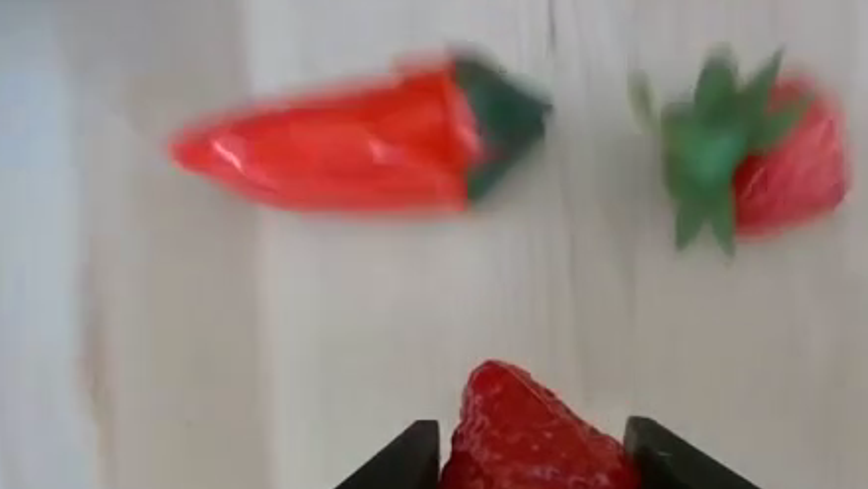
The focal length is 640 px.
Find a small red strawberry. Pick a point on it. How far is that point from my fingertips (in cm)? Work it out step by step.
Where the fingertips would meet: pixel (532, 451), depth ≈ 11.0 cm
Small red strawberry: pixel (754, 133), depth ≈ 11.9 cm
Forward = object depth − fingertip depth = 11.9 − 11.0 = 0.9 cm
Right of the fingertips ≈ 4.2 cm
Down from the fingertips ≈ -5.8 cm
Distance = √(forward² + right² + down²) = √(0.9² + 4.2² + (-5.8)²) = 7.2 cm
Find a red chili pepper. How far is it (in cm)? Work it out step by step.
Location: (403, 142)
Opposite edges: (229, 187), (547, 110)
Size in pixels = √((547 − 229)² + (187 − 110)²) = 327 px
Real size ≈ 6.8 cm
Distance = focal length × real size / size in pixels = 640 × 6.8 / 327 = 13.3 cm
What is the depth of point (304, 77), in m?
0.152
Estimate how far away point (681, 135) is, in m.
0.135
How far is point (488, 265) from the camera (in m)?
0.152
